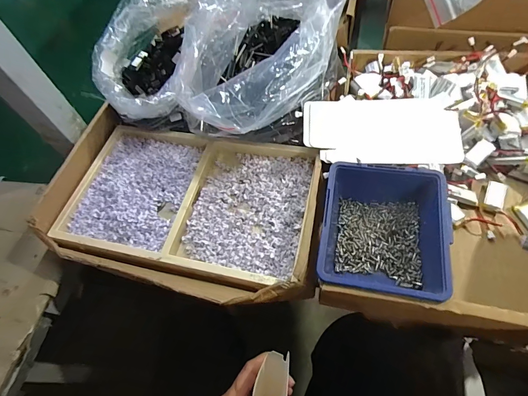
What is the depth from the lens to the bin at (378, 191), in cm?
34.3
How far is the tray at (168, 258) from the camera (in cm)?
40.3
